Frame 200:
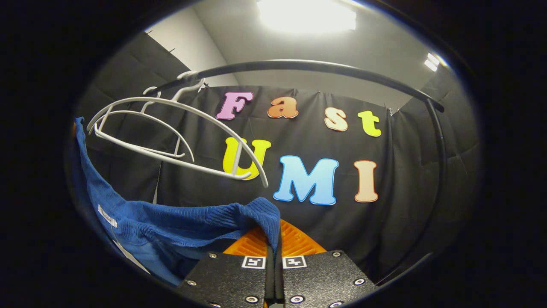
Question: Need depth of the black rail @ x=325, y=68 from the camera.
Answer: 121 millimetres

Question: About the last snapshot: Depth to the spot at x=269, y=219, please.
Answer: 111 millimetres

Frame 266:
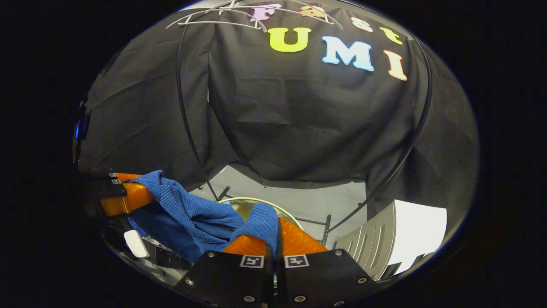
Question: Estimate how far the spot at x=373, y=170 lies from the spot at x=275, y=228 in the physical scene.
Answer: 1023 millimetres

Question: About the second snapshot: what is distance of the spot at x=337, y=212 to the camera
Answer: 773 millimetres

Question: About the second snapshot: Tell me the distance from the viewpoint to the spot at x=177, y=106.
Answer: 596 millimetres

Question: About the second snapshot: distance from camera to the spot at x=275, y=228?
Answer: 106 millimetres

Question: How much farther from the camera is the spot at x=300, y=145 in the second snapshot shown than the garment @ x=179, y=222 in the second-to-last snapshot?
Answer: 735 millimetres

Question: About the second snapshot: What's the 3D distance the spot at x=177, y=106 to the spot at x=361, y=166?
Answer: 1311 millimetres

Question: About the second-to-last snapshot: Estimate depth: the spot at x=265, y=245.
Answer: 84 millimetres

